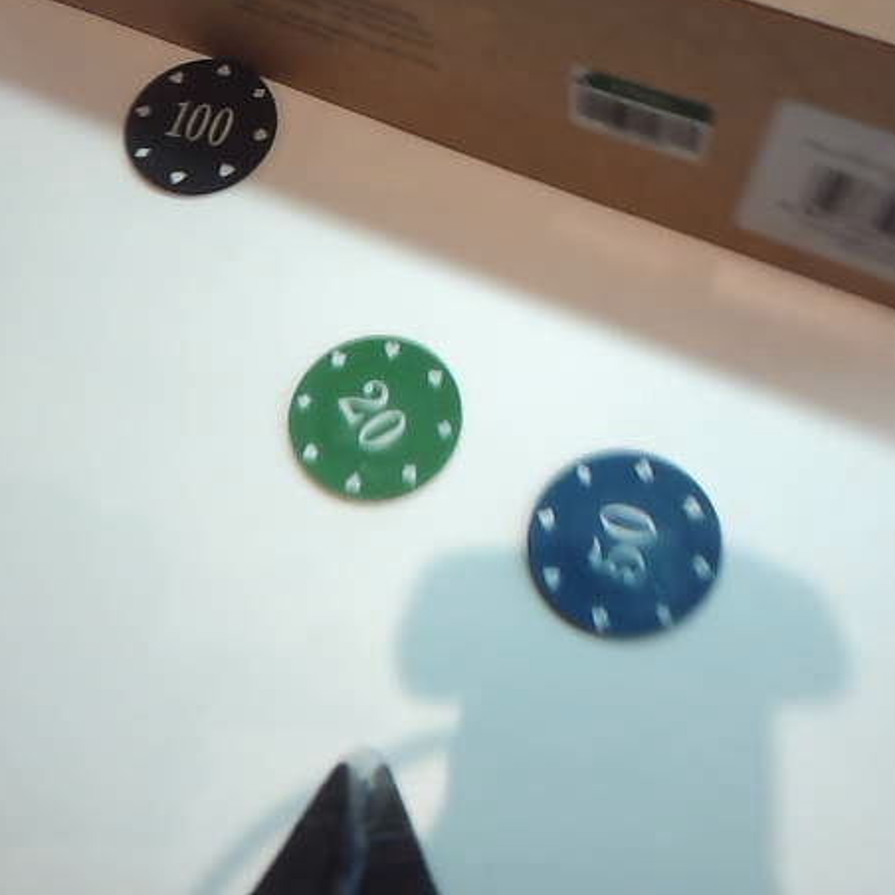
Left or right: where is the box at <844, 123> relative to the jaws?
Right
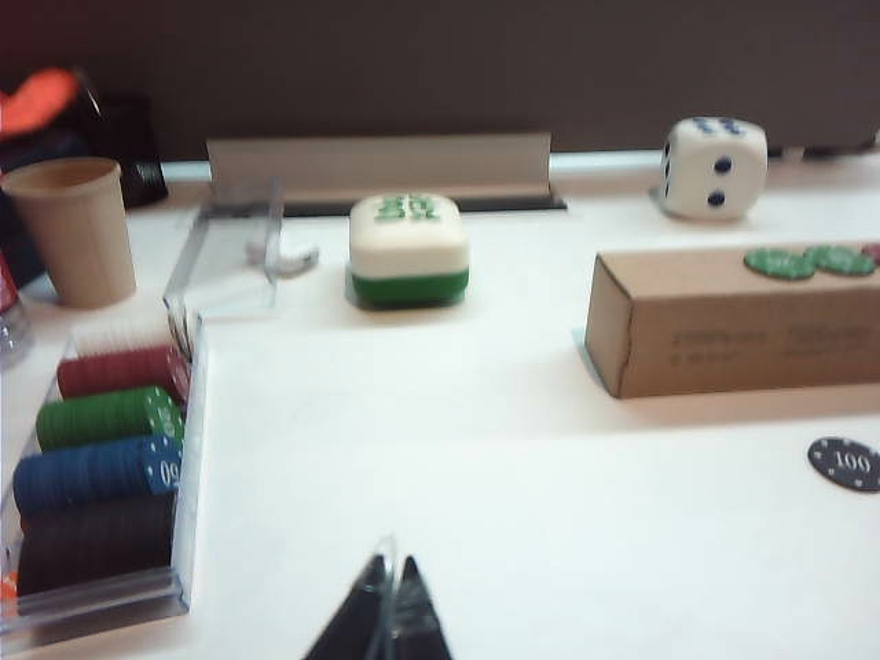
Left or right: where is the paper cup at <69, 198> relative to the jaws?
Left
